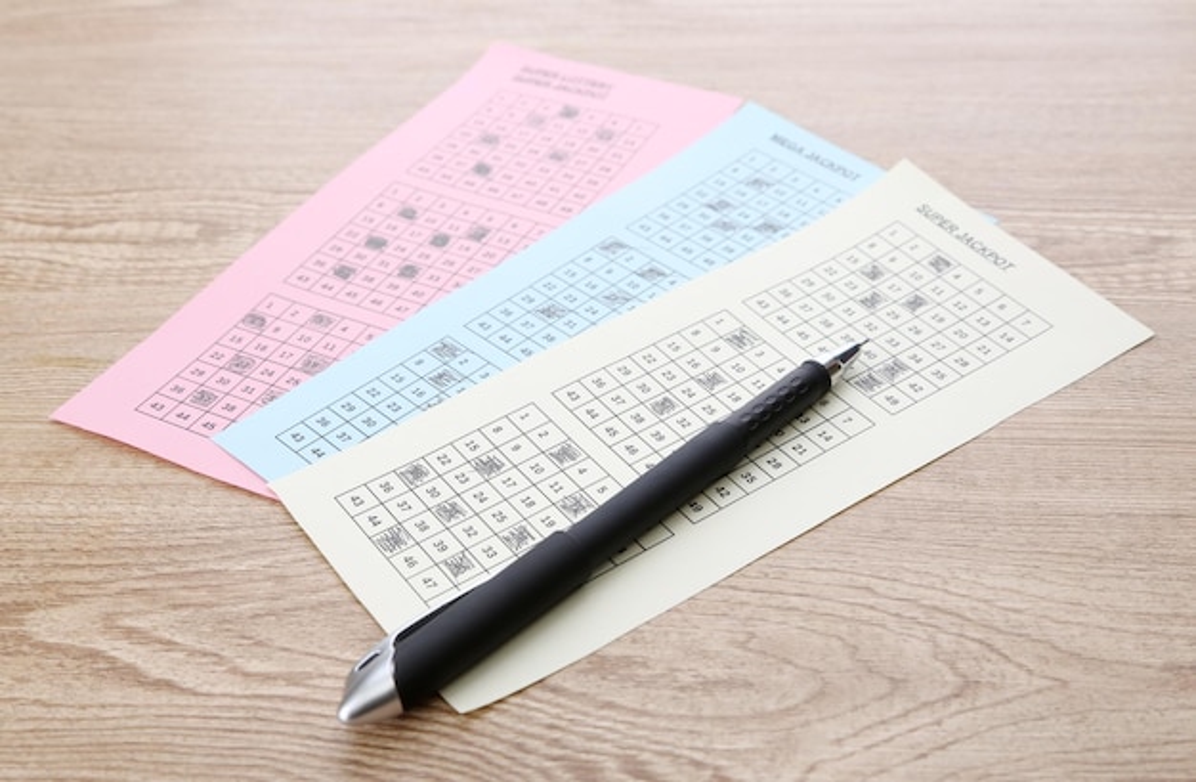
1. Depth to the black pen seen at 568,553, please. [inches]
around 15.3 in
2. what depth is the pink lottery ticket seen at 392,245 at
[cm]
around 48.9 cm
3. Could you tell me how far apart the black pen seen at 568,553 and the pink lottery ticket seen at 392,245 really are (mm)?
around 123 mm
